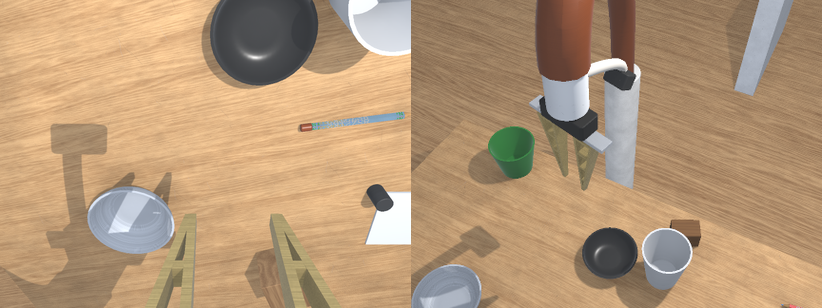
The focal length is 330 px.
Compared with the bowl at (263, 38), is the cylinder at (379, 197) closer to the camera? No
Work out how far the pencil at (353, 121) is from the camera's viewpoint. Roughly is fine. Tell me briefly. Depth: 37 cm.
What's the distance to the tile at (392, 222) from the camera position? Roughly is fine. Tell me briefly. Depth: 46 cm.
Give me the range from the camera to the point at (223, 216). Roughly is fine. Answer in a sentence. The depth is 47 cm.
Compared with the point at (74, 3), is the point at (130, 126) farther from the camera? Yes
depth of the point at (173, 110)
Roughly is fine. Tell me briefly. Roughly 38 cm.
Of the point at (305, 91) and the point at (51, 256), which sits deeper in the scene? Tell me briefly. the point at (51, 256)
